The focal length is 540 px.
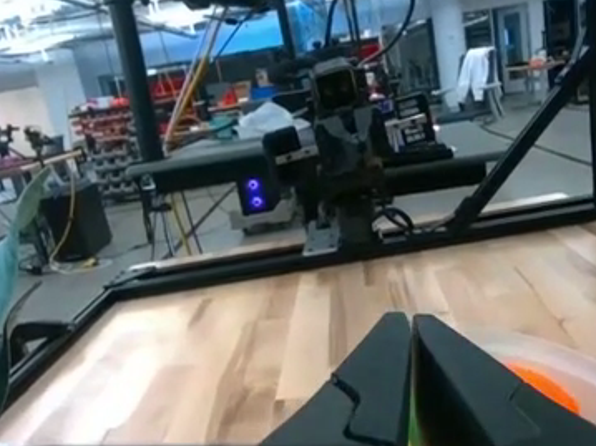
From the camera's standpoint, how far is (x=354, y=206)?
2.484 feet

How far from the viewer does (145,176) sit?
1.188 meters

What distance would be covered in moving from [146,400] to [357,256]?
1.170 feet

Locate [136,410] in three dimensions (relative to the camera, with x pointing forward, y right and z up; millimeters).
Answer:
(504, -146, -172)

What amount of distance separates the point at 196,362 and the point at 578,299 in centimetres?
39.8

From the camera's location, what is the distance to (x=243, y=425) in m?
0.439

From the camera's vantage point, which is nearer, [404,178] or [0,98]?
[404,178]

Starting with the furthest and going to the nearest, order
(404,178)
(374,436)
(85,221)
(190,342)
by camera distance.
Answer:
(85,221), (404,178), (190,342), (374,436)

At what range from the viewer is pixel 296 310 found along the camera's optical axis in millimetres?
640

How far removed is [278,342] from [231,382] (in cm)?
7.7

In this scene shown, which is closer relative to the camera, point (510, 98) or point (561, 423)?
point (561, 423)

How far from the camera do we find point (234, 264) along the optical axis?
816 mm

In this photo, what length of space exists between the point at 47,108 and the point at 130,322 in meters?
4.613

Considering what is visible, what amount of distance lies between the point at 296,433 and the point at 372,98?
572 millimetres

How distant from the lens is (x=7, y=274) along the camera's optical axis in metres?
0.296

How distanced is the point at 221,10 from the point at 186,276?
2.529 feet

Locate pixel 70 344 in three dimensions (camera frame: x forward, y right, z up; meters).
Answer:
(0.690, -0.277, -0.150)

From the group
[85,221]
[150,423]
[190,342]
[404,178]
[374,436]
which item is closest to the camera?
[374,436]

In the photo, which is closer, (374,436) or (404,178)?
(374,436)

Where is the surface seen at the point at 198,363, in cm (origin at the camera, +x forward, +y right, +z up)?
(56.4, -10.1, -14.6)

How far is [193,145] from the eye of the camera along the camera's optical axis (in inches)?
52.21

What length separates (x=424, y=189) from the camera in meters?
0.971

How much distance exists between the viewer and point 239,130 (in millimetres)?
1307
